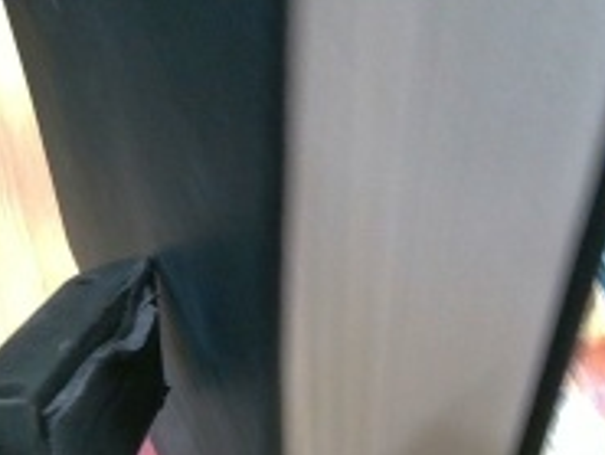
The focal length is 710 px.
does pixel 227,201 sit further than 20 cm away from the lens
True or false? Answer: False
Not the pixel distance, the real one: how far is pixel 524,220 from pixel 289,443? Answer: 4.2 cm
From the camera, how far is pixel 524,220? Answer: 8.5 cm
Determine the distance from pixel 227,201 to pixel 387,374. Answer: 3.1 cm
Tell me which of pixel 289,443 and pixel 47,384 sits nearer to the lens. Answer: Pixel 47,384
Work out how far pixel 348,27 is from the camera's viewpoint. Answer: 6.5 cm
